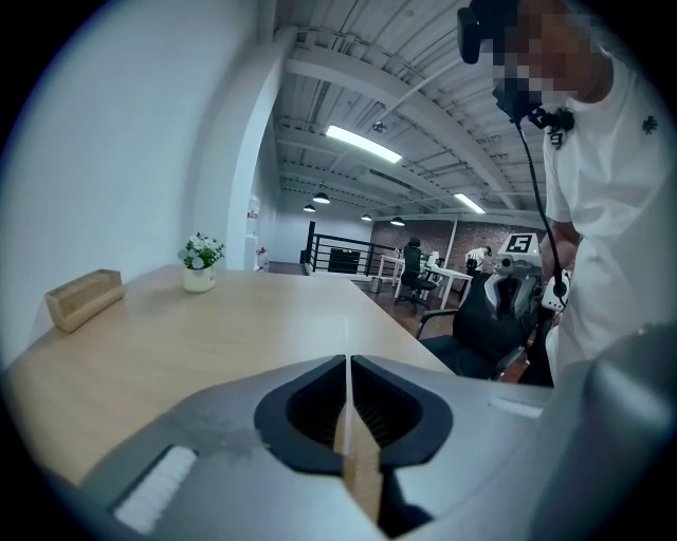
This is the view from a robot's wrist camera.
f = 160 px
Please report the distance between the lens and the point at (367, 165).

264 cm

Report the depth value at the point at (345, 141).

165 cm

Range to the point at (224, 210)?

80 cm

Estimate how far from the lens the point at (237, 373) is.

20 cm

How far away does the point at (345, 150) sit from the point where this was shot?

244 cm

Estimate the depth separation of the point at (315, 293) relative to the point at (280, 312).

18 cm

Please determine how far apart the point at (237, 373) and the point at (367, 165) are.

335 cm

